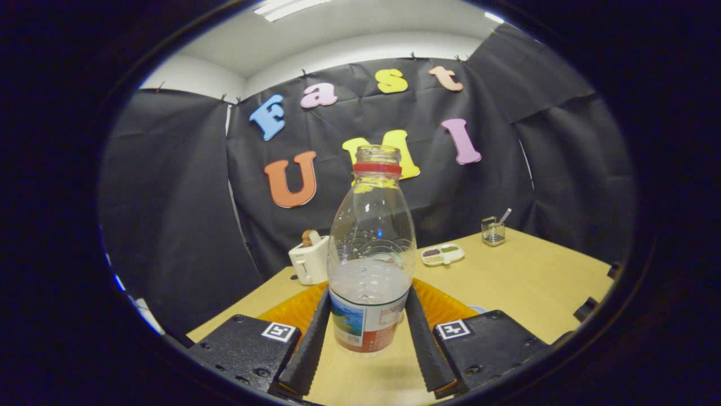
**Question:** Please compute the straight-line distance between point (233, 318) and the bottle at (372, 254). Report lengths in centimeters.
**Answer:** 9.0 centimeters

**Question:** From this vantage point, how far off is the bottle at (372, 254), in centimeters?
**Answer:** 9.9 centimeters

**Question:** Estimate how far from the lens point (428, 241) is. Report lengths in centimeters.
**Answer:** 86.9 centimeters

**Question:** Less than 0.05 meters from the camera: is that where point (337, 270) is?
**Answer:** nope

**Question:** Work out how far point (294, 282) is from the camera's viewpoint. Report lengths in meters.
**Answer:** 0.674 meters

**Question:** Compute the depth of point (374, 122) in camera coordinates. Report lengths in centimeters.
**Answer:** 91.4 centimeters

